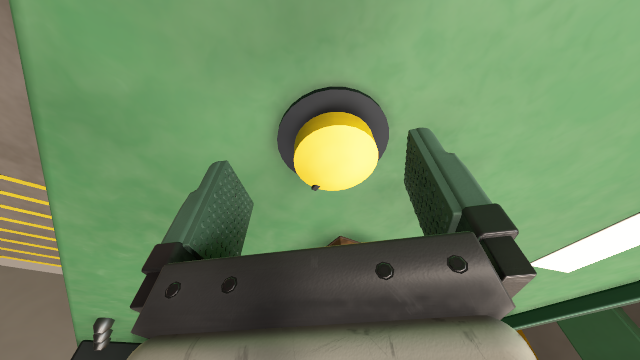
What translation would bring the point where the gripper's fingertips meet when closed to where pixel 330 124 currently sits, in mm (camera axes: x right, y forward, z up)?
(11, 107, 53)

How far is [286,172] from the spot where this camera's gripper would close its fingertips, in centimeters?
21.3

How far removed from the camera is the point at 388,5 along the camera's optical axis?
0.668ft

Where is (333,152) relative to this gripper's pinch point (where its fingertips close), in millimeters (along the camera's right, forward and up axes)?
(14, 114, 25)

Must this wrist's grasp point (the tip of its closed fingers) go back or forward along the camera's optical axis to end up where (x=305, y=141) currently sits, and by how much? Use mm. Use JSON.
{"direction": "forward", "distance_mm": 115}

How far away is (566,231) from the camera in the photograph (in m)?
0.50

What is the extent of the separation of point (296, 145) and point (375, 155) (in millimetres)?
92

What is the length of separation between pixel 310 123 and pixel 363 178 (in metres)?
0.10

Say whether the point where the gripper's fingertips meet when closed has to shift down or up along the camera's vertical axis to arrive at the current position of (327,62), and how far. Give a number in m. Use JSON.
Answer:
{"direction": "up", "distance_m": 0.116}

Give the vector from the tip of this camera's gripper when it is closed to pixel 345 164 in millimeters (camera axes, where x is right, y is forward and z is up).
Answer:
(28, 125, 13)

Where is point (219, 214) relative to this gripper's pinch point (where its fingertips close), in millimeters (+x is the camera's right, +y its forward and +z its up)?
(-48, -21, -21)

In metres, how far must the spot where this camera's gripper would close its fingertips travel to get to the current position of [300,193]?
0.24

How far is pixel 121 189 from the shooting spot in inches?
13.61

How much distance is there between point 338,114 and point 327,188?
94 mm

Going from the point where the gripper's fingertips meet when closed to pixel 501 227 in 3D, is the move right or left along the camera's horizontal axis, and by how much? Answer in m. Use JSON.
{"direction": "right", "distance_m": 0.053}

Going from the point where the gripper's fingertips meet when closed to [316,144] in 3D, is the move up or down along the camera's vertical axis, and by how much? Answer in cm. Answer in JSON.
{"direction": "up", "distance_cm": 3.3}

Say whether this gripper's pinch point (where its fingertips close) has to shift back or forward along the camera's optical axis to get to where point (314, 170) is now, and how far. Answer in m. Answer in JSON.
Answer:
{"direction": "forward", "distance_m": 0.131}

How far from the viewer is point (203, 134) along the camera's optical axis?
0.29 metres

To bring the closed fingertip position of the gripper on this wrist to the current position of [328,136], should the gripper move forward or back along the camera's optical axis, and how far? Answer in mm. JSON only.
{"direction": "forward", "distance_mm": 108}

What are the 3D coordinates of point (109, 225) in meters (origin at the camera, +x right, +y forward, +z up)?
(-0.374, 0.406, -0.081)
